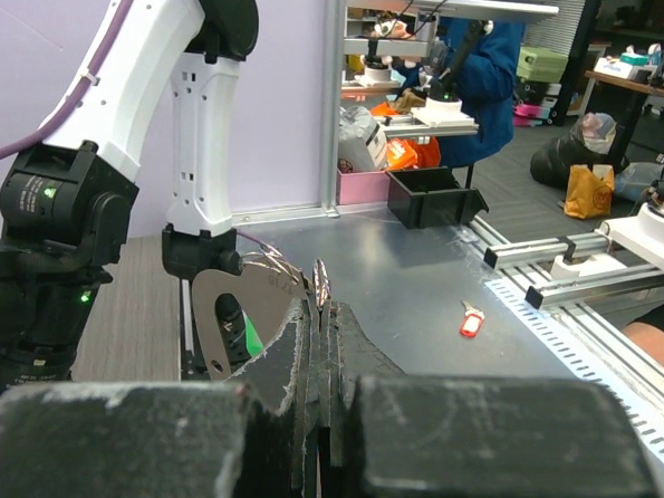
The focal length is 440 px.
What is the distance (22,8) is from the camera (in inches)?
23.63

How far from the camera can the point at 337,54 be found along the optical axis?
0.761 m

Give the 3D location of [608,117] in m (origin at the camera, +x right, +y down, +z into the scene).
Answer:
(1.825, -0.865, 2.876)

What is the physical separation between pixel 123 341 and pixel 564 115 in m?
4.846

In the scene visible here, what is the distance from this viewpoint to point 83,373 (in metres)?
0.515

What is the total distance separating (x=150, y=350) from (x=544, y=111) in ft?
15.589

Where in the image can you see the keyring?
(472, 322)

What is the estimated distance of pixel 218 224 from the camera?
0.500 m

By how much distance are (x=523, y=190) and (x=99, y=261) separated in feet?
10.536

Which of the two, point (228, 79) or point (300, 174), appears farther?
point (300, 174)

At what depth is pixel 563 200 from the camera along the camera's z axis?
118.44 inches

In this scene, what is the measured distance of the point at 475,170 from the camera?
342.0 centimetres

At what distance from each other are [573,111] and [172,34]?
5.083 m

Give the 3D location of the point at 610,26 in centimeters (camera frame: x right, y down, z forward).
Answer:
(267.9, -213.8, 419.7)

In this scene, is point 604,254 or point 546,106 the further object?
point 546,106

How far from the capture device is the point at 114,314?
1.993 feet

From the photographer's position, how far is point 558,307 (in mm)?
661

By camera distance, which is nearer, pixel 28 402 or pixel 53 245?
pixel 28 402
